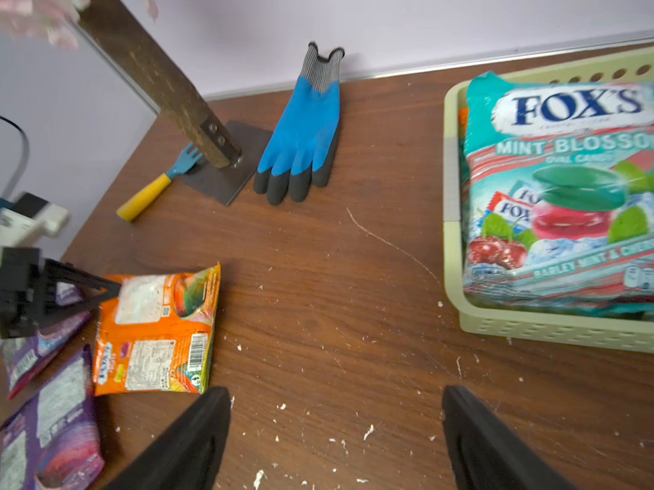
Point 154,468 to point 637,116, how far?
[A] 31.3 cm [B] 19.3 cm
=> A
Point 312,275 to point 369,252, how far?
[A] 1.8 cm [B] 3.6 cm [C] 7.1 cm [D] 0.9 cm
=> C
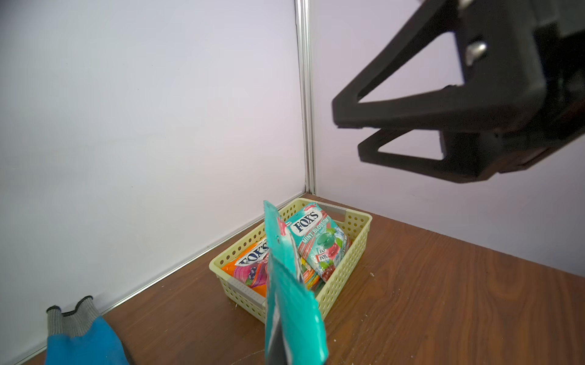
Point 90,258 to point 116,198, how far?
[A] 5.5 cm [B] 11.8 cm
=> B
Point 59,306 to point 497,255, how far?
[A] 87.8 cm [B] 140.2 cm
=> A
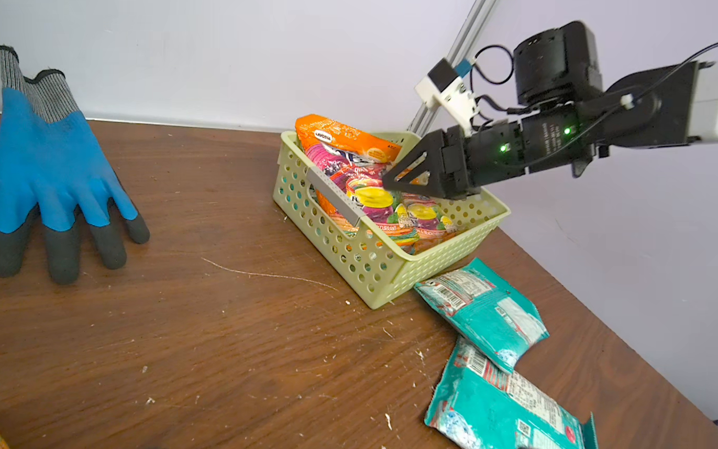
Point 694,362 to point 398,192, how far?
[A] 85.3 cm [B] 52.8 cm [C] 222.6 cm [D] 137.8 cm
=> B
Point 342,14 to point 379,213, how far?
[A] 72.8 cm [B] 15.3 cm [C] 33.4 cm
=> C
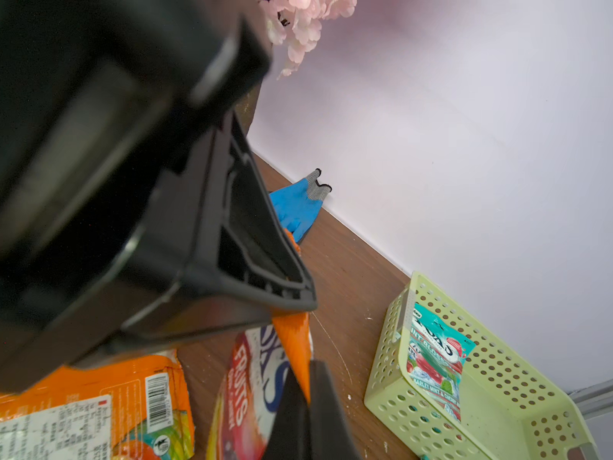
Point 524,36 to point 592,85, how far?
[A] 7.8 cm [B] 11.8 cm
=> B
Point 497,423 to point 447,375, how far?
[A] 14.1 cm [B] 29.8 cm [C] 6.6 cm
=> A
